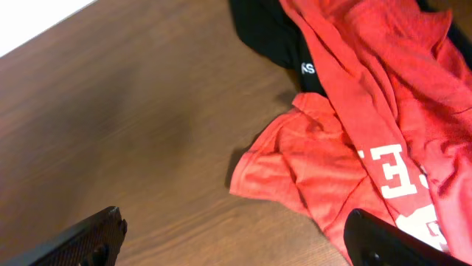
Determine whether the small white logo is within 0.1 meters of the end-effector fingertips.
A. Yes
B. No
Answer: B
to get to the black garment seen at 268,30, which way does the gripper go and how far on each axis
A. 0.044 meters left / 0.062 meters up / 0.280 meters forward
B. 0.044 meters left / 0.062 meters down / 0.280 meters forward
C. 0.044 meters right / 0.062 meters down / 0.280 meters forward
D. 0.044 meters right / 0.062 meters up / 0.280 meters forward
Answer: D
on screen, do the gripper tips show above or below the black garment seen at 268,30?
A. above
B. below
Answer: B
